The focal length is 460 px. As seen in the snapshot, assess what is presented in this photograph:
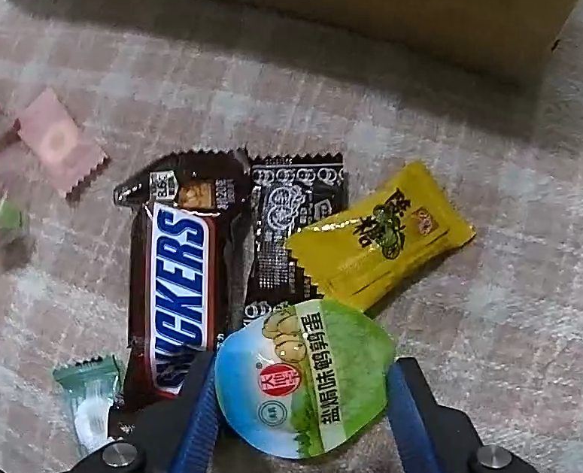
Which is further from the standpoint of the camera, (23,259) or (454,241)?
(23,259)

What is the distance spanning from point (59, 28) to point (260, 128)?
11.1cm

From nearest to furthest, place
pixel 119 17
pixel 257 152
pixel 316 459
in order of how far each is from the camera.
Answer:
1. pixel 316 459
2. pixel 257 152
3. pixel 119 17

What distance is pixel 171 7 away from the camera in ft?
0.533

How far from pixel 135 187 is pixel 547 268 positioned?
130 mm

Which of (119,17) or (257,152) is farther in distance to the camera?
(119,17)

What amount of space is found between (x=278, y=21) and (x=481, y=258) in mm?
106

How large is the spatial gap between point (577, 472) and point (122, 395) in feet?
0.464

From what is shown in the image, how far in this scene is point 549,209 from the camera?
127 millimetres

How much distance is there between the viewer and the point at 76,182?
5.91 inches

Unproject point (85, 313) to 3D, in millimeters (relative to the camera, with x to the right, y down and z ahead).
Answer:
(-69, 25, 143)

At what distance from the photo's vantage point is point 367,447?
4.77 inches

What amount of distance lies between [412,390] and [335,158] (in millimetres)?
69

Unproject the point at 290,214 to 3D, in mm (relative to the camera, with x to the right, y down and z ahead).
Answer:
(0, -6, 130)

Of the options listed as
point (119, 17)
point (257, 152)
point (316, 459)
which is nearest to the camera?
point (316, 459)

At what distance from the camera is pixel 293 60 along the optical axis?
0.490ft

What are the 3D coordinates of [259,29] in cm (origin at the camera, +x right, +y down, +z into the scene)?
(-1.2, -7.4, 15.4)

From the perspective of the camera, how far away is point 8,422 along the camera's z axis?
0.139 m

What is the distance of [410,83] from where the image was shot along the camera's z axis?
14.2 centimetres

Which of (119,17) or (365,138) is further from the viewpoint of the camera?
(119,17)

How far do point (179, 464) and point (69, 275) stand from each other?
0.315ft

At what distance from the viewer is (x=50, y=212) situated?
15.3 centimetres

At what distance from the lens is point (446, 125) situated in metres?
0.137
